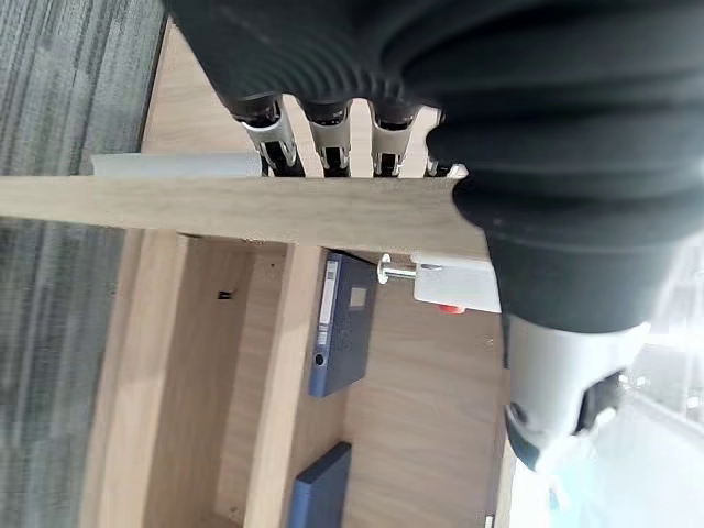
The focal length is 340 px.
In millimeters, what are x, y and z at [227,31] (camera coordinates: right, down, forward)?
(-27, -51, 70)

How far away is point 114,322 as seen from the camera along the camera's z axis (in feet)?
2.365

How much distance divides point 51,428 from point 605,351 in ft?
3.015

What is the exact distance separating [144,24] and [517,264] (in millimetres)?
971

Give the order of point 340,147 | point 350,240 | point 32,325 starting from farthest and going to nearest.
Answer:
point 32,325 → point 340,147 → point 350,240

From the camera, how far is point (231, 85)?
0.088 metres

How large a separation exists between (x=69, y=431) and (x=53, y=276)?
318 millimetres

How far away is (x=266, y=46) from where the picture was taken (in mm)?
72

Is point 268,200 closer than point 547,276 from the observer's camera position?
No

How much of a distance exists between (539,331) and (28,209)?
10.21 inches

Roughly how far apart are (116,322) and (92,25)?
56.5 centimetres

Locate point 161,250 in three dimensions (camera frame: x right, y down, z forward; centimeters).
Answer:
(-43.0, -7.0, 75.4)

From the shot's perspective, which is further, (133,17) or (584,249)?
(133,17)

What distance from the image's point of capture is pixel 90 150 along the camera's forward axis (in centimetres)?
66.1

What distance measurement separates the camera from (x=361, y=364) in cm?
82.1

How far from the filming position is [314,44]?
68mm

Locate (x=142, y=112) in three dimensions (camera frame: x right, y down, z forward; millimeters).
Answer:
(-462, -362, 742)

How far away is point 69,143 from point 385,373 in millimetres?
786

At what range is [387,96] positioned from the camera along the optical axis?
74mm

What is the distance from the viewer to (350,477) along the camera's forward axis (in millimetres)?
845

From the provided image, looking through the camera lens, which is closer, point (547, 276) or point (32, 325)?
point (547, 276)

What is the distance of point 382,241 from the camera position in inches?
4.31

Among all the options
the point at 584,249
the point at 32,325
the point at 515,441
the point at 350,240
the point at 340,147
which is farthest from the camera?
the point at 32,325
